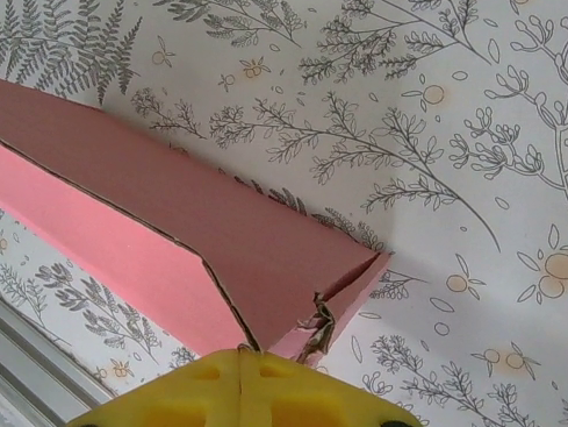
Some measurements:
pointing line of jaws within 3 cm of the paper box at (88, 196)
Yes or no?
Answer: no
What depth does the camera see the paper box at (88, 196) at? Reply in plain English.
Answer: Estimated at 12.2 cm.
